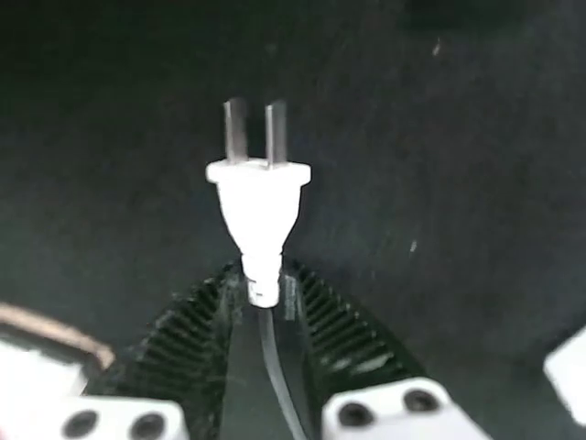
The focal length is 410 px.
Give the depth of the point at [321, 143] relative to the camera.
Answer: 11 centimetres
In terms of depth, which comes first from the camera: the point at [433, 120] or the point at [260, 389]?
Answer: The point at [433, 120]
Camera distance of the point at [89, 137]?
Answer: 11 centimetres
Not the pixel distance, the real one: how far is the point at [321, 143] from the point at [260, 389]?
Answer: 9 centimetres
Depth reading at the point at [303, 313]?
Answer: 10 centimetres
